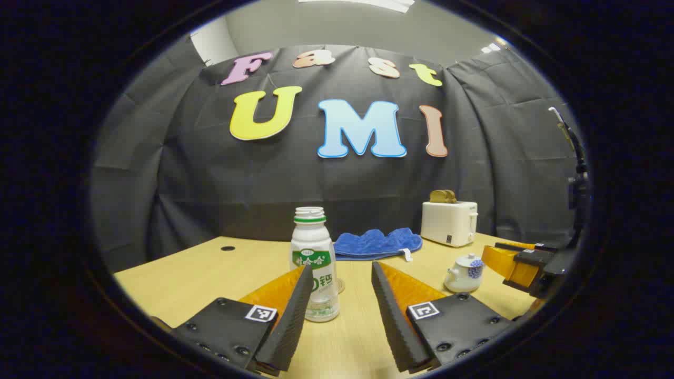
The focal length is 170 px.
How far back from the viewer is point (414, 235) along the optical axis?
58.5cm

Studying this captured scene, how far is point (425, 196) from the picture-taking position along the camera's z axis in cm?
70.9

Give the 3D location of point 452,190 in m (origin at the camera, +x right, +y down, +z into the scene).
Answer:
(0.587, -0.013, 0.723)

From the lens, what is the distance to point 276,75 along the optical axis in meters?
0.671

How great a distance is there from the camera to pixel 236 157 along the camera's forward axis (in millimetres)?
649

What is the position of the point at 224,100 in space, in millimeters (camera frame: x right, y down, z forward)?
(-647, -594, 647)

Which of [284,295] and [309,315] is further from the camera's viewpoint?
[309,315]

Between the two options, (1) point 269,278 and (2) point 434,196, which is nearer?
(1) point 269,278

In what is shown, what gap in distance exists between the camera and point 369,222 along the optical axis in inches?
27.13

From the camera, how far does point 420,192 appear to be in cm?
70.6

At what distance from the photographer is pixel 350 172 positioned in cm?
68.1

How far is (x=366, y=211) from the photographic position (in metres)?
0.687

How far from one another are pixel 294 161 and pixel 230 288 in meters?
0.568

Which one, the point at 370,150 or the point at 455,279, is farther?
the point at 370,150

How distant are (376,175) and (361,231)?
27.9 centimetres

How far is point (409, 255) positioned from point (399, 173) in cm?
39.9

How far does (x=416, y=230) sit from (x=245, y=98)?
1.147 metres

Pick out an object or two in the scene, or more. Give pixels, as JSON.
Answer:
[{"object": "water bottle", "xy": [314, 263]}]
